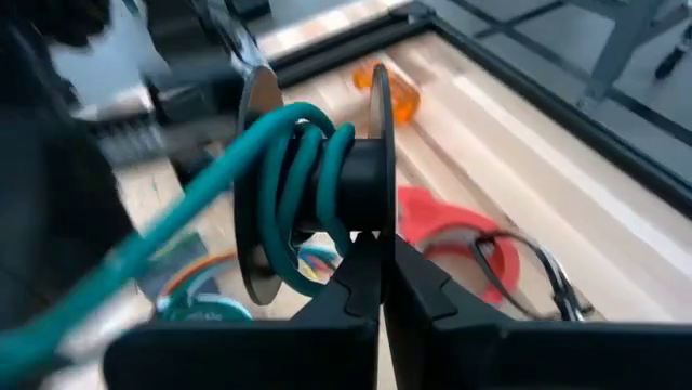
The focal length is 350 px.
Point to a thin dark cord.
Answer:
[487, 265]

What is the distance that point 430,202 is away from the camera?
329 mm

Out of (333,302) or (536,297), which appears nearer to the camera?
(333,302)

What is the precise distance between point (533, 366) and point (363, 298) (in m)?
0.034

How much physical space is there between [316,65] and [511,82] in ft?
0.964

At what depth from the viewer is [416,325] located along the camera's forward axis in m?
0.069

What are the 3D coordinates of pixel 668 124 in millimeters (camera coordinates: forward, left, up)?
(1360, -1269, 268)

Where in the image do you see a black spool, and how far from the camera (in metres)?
(353, 178), 0.106 metres

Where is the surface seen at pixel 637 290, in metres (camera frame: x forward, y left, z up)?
(0.311, -0.262, -0.088)

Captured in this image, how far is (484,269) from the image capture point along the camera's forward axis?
0.922 ft

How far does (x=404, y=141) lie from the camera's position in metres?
0.462

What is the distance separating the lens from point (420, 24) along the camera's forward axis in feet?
1.937

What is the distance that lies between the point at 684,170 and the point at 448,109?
0.259 m

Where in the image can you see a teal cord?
(273, 179)

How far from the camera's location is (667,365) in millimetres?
35

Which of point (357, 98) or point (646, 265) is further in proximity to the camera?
point (357, 98)

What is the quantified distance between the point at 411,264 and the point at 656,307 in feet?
1.138

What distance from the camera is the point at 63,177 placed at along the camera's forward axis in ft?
0.329

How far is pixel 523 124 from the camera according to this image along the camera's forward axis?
0.448 m

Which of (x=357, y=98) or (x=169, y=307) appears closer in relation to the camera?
(x=169, y=307)
